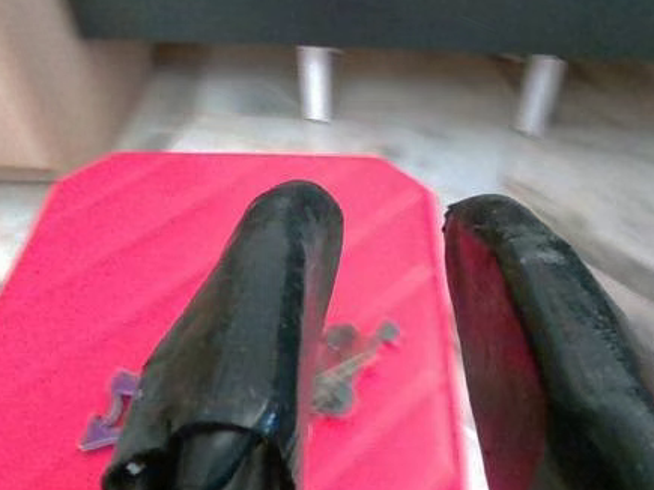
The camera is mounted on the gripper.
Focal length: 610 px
Depth-wise, point (400, 214) or point (14, 448): which comes first?
Answer:
Point (14, 448)
Estimate the distance from the camera to point (110, 218). Give it in centimeters.
Answer:
Approx. 38.4 cm
Checking: how far is the red stool at (128, 280) from my camera right now? Give it in centimeters. It may not be in the frame, in which case answer NOT_FOUND.
Answer:
Approx. 34.9 cm
Could you estimate how far the keys at (333, 397) is from the camera? Give it in centimeters. It may not be in the frame, in which case answer NOT_FOUND.
Answer:
Approx. 28.4 cm
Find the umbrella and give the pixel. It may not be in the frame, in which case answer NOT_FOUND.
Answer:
NOT_FOUND
